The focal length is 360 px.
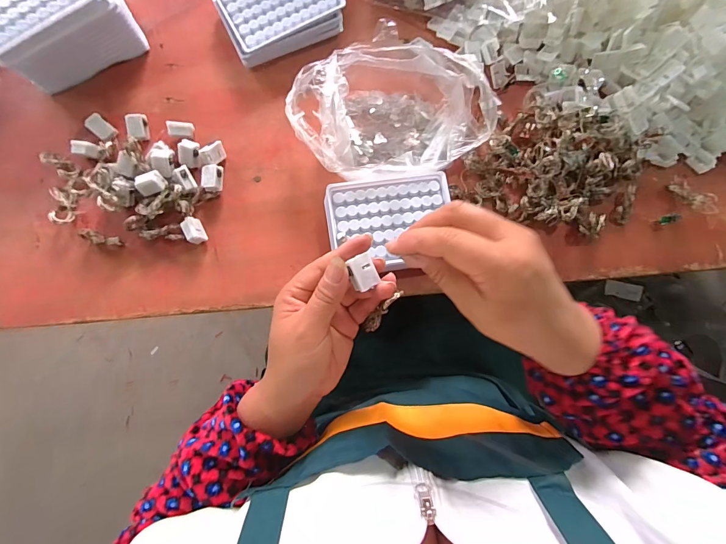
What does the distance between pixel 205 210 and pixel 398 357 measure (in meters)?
0.31

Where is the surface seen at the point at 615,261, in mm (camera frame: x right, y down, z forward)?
(295, -13, 423)

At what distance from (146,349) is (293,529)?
800 mm

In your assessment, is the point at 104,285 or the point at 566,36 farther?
the point at 566,36

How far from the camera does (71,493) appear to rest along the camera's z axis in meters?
0.81

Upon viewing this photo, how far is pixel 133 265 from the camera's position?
0.40m

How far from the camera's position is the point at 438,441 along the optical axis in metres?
0.30

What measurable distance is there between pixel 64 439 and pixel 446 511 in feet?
3.19

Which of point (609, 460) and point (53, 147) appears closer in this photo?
point (609, 460)

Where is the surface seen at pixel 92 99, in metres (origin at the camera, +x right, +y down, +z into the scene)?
(-0.316, -0.201, 0.422)

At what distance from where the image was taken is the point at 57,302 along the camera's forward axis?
381 millimetres

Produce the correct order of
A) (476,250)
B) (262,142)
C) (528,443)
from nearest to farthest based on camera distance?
1. (476,250)
2. (528,443)
3. (262,142)

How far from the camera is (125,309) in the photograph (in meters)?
0.39

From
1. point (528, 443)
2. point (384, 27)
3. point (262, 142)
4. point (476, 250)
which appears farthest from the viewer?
point (262, 142)

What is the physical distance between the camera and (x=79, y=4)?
362 millimetres

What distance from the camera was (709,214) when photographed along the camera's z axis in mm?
421

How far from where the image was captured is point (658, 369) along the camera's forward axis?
24.5 cm

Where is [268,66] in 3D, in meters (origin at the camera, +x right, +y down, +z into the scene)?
(-0.117, -0.252, 0.444)

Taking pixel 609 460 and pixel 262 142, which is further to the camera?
pixel 262 142

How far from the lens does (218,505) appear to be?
289 mm

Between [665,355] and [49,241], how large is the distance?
58.2 centimetres

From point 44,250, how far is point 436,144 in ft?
1.47

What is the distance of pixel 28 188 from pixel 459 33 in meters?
0.53
